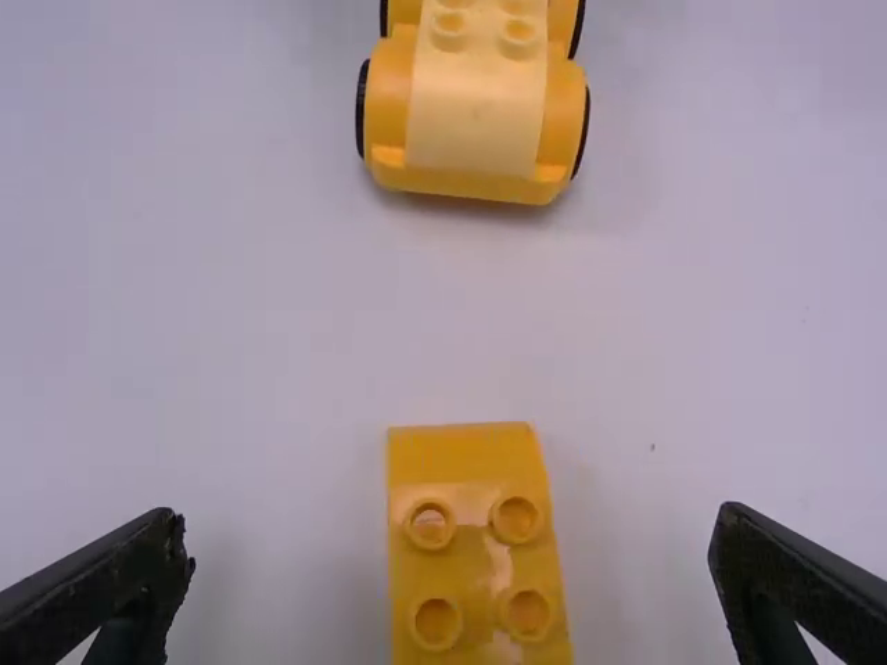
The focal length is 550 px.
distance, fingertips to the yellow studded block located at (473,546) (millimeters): 7
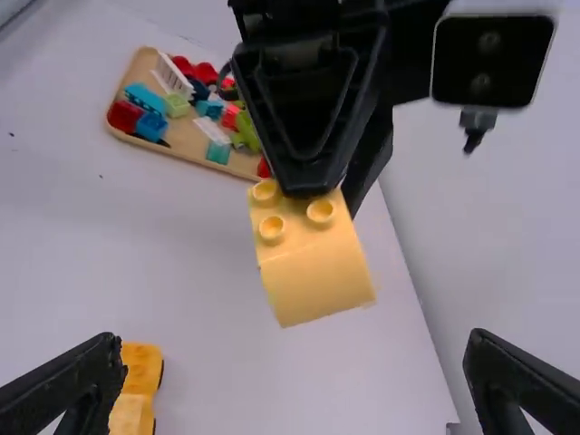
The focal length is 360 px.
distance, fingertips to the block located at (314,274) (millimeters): 23
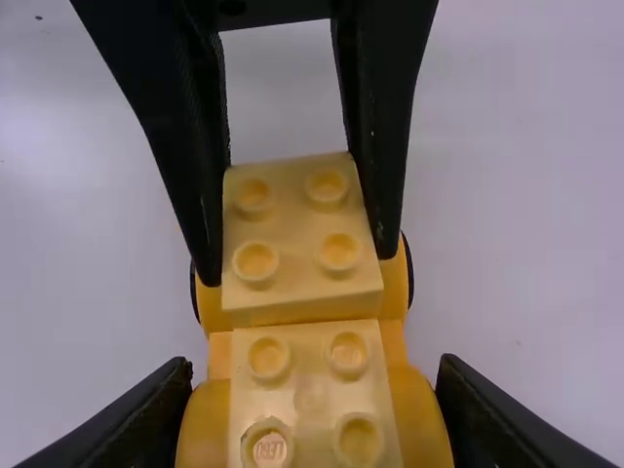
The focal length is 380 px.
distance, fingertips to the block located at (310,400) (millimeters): 24
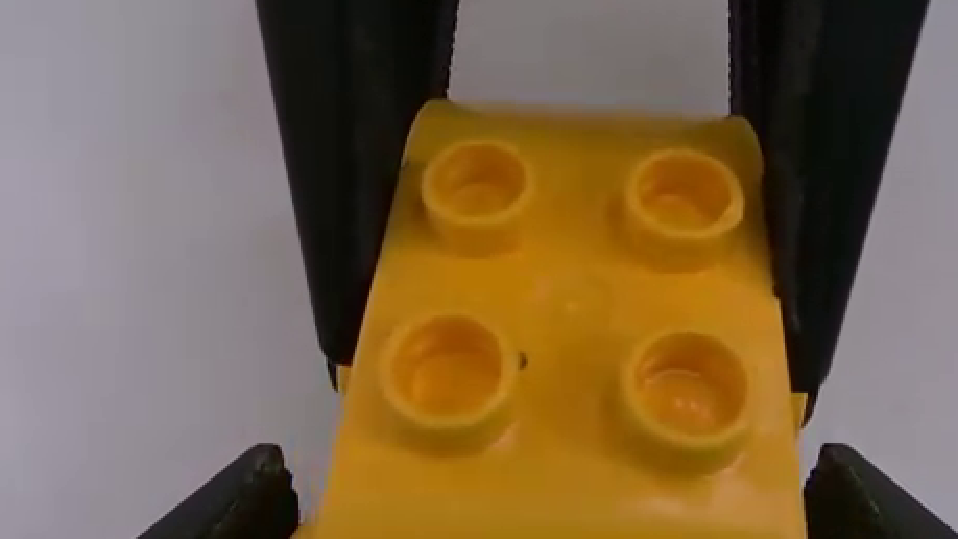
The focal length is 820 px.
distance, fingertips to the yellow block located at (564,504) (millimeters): 38
